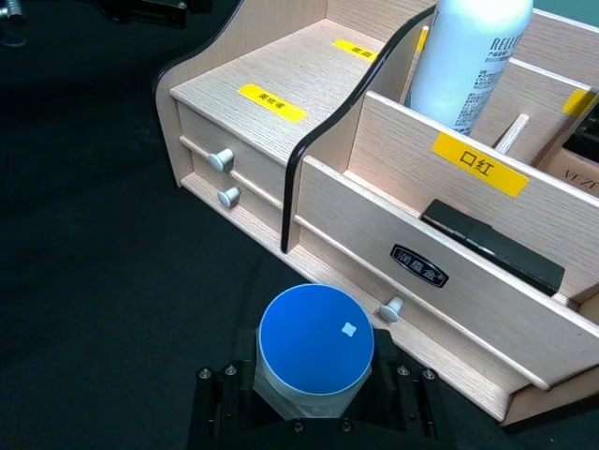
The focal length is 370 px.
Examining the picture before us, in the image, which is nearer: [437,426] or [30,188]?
[437,426]

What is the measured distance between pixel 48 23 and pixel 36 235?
34.5 centimetres

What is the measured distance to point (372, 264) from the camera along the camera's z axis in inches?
8.21

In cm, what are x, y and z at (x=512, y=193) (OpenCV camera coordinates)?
(11.1, -1.6, 18.9)

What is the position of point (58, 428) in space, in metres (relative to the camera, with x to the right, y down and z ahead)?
(-0.122, 0.105, 0.188)

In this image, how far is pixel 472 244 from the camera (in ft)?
0.657

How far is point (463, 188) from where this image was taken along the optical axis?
206 millimetres

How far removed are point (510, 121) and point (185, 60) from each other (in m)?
0.209

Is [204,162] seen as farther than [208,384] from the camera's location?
Yes

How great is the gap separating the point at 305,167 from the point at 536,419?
16.6 centimetres

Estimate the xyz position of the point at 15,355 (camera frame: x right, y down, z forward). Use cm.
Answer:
(-16.0, 7.4, 20.8)

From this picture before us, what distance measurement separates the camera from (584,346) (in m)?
0.148

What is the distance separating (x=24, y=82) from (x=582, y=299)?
504 mm

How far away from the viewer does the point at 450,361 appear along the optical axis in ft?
0.709

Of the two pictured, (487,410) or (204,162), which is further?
(204,162)

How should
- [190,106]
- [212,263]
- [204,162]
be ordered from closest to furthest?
[190,106] → [212,263] → [204,162]

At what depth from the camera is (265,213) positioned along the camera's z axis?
0.853ft

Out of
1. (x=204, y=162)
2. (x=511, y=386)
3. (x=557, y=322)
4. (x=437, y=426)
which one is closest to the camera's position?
(x=437, y=426)

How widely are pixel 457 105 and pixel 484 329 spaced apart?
117 mm

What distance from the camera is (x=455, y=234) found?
0.666 ft

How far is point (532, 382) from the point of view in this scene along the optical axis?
17.9cm

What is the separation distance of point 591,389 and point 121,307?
0.797 feet

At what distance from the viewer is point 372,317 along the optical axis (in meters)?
0.232
